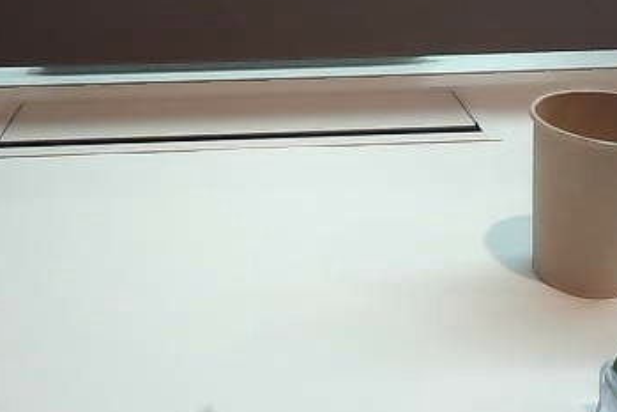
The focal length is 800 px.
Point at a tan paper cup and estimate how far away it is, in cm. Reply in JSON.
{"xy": [605, 145], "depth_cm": 37.5}
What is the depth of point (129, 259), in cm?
45.9
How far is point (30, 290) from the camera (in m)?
0.430
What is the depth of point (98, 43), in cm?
69.5
